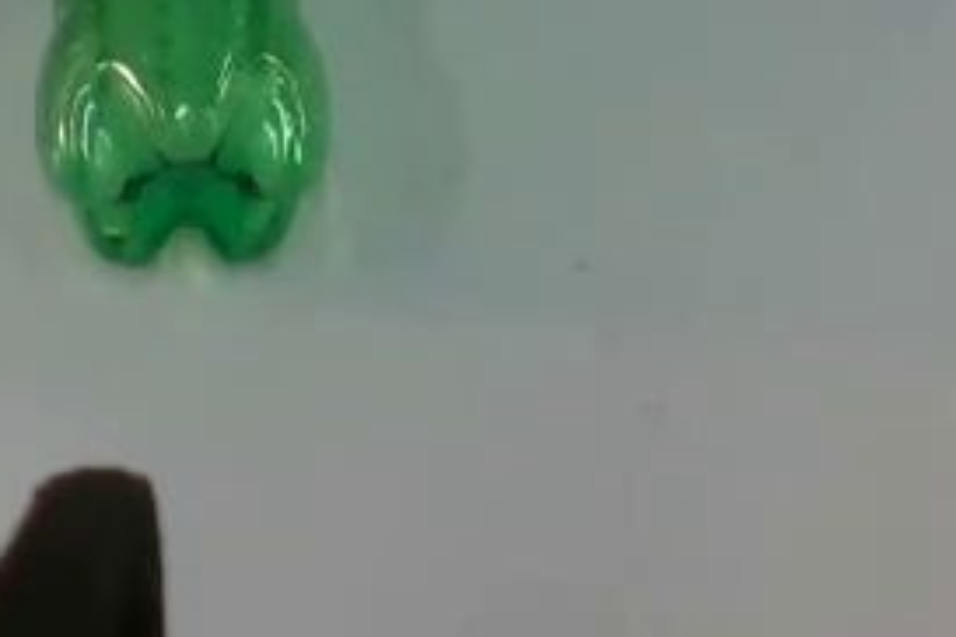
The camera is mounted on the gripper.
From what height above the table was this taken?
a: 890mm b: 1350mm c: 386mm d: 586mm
c
